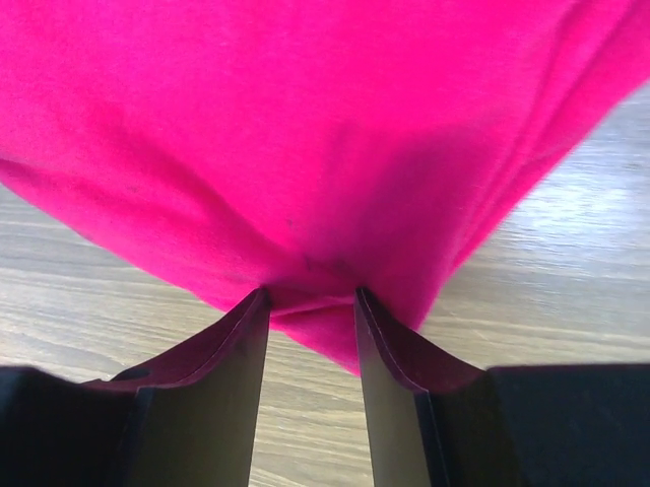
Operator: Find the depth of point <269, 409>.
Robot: 8.5 in.
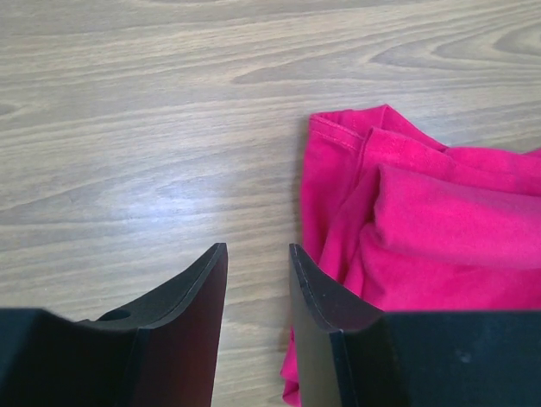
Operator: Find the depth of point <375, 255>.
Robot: 8.2 in.
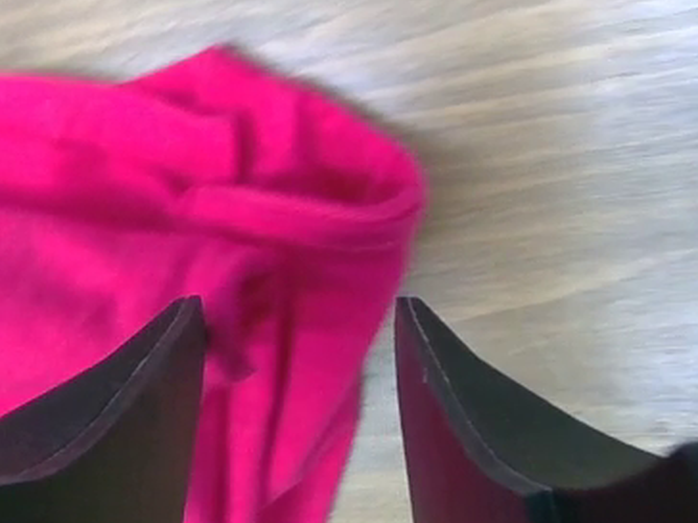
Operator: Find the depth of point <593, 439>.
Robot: 3.2 in.
